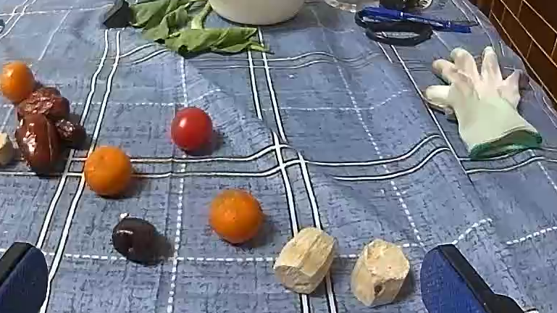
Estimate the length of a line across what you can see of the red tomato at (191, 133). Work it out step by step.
Physical size ≈ 3.3 cm
Edges: (191, 107), (191, 154)
Size in the image = 154 - 107 = 47 px
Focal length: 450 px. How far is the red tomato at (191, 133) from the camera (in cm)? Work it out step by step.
Distance from the camera = focal length · physical size / size in the image = 450 · 3.3 / 47 = 31.6 cm
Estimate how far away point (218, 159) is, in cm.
30.7
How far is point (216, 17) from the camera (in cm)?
50.7
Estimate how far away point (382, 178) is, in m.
0.295
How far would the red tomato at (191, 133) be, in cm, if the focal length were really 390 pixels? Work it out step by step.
Distance from the camera = focal length · physical size / size in the image = 390 · 3.3 / 47 = 27.4 cm
